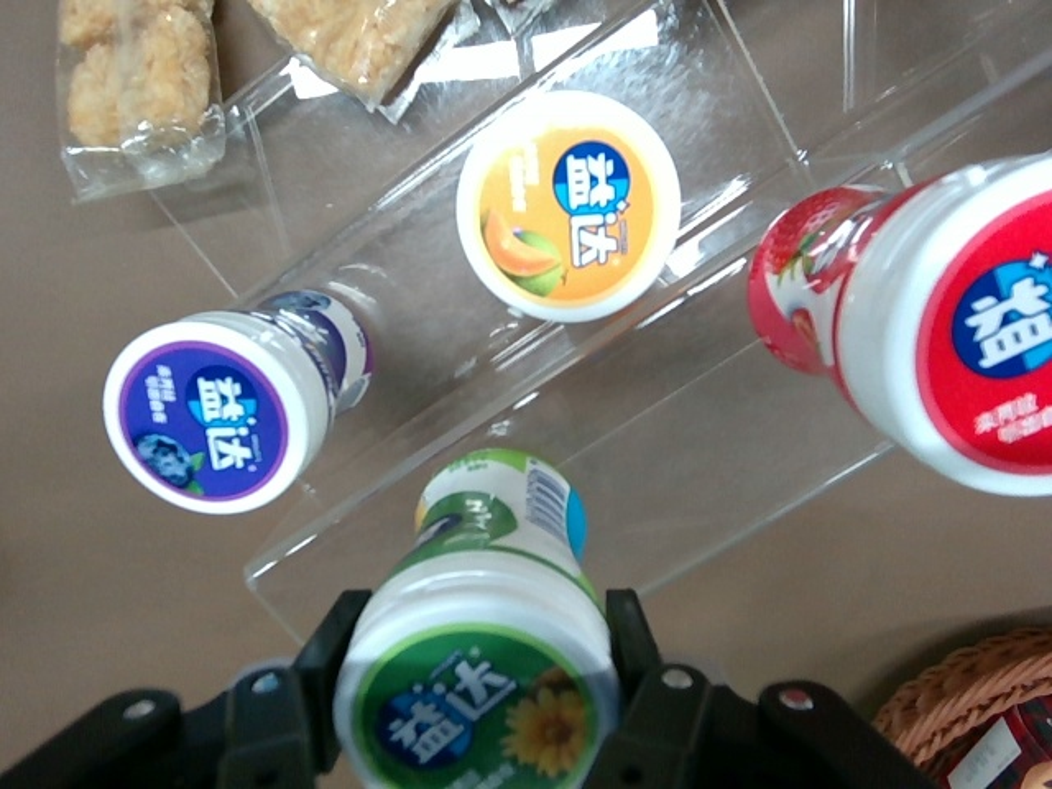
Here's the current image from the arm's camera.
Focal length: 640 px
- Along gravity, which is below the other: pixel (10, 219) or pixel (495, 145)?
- Pixel (10, 219) is lower.
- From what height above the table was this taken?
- The camera is at 33.0cm.
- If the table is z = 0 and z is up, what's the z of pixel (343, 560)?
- Its height is 14.7cm.
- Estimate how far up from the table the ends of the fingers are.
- The drop is 19.4cm.
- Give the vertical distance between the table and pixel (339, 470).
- Its height is 0.0cm.
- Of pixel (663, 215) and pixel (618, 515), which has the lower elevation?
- It's pixel (618, 515).
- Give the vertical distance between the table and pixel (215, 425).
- It's 17.2cm up.
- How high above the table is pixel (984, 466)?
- It's 23.3cm up.
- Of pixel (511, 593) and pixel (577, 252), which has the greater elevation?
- Pixel (511, 593) is higher.
